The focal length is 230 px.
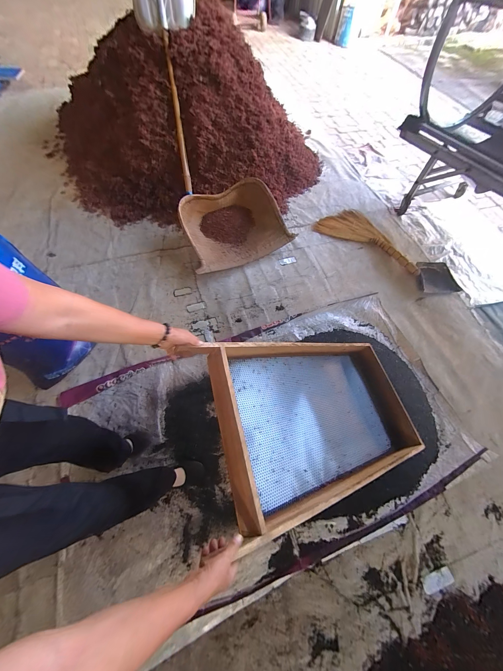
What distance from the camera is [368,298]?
138.4cm

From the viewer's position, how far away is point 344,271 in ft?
4.908

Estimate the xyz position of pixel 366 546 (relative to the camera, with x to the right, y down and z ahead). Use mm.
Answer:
(456, 832, 879)

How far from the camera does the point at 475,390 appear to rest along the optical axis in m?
1.140

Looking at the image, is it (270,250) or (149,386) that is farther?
(270,250)

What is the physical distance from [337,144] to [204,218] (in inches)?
61.61

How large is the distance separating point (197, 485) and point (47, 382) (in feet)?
2.655

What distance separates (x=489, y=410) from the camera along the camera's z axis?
3.570 ft

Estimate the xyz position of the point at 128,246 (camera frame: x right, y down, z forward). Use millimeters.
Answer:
(-814, -581, 1539)

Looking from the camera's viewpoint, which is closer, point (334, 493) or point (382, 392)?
point (334, 493)

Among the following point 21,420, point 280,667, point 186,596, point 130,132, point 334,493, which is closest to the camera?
point 186,596

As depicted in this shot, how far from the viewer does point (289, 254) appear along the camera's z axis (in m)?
1.561

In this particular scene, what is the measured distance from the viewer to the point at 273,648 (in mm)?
750

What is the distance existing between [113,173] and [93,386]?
1.412 meters

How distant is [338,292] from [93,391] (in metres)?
1.453

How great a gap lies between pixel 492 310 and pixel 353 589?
1611mm

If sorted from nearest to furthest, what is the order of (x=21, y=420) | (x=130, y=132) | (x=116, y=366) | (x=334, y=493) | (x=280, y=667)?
(x=21, y=420) < (x=334, y=493) < (x=280, y=667) < (x=116, y=366) < (x=130, y=132)

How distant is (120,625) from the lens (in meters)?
0.277

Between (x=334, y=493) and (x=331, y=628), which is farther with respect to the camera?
(x=331, y=628)

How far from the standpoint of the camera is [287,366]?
3.008ft

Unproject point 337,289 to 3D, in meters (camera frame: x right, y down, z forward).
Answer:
(0.551, -0.287, 1.446)

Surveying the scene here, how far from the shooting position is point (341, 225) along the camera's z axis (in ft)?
5.400

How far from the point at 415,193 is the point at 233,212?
1.310m
